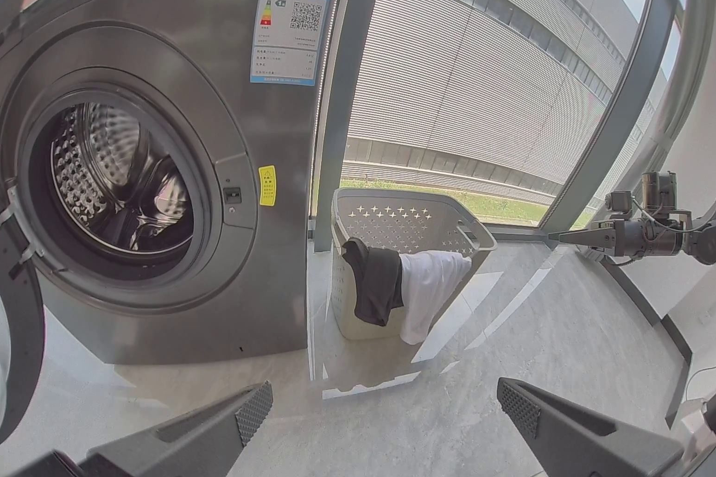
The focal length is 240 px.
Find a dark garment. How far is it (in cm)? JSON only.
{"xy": [377, 268], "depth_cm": 43.9}
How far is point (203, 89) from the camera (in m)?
0.178
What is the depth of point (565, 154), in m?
1.004
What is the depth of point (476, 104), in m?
0.767
